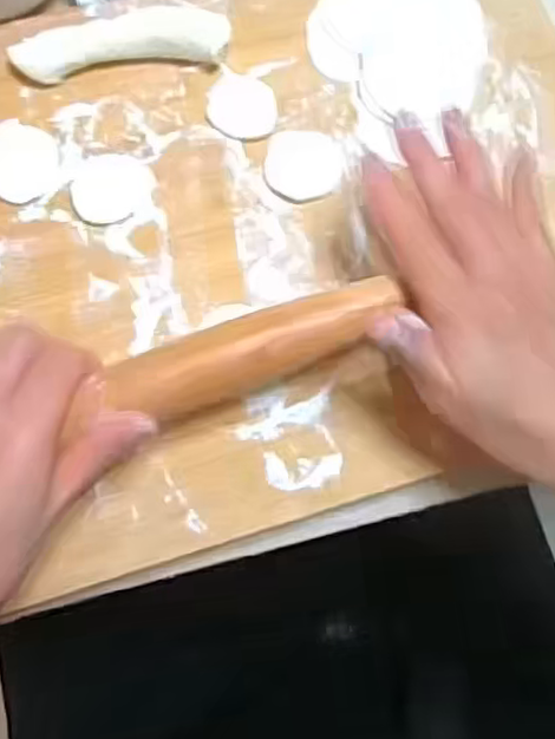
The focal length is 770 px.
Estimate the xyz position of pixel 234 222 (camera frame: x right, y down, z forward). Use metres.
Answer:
(-0.023, -0.080, 0.409)

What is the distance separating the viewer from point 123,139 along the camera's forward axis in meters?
0.413

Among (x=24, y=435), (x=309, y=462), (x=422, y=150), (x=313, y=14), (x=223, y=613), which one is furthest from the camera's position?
(x=223, y=613)

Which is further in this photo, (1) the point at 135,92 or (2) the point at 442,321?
(1) the point at 135,92

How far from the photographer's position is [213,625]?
0.513 meters

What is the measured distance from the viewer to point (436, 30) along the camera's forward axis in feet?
1.414

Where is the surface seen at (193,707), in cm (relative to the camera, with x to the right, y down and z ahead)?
(-5.2, 20.3, 48.9)

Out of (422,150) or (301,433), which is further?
(301,433)

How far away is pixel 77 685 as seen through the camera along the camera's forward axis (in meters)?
0.533

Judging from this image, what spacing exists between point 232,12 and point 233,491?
26.9 centimetres

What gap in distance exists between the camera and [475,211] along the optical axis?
34.5 cm

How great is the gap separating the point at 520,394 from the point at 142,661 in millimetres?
303

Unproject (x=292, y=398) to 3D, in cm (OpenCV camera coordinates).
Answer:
(0.7, 1.4, 39.4)

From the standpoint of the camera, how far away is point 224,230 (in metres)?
0.408

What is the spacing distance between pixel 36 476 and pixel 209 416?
0.103 metres

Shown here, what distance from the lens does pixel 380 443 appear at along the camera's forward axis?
0.395 metres

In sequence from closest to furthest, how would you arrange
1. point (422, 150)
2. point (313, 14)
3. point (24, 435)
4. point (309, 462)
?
1. point (24, 435)
2. point (422, 150)
3. point (309, 462)
4. point (313, 14)

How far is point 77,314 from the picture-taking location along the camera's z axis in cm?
39.5

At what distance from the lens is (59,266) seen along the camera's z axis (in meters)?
0.398

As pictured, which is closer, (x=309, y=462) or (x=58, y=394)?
(x=58, y=394)

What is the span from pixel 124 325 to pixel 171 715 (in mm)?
247

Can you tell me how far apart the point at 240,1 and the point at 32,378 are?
10.09 inches

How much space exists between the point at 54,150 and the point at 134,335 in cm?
11.4
